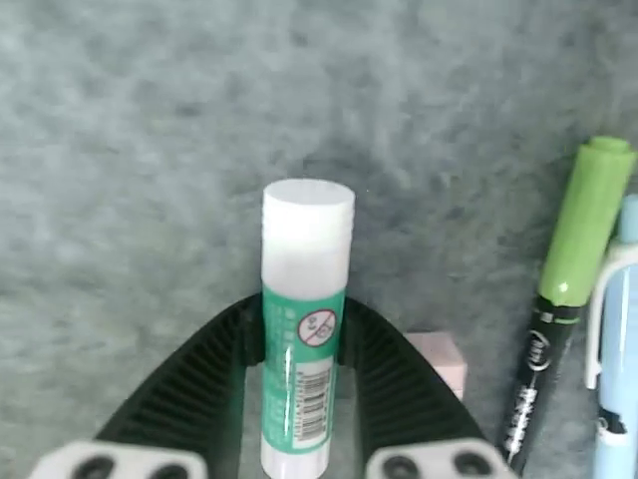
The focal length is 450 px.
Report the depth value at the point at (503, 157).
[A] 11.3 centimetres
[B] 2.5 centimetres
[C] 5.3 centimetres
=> A
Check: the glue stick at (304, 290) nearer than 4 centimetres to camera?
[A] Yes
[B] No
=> B
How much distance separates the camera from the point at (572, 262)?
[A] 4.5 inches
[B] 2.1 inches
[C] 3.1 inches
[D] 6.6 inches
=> A
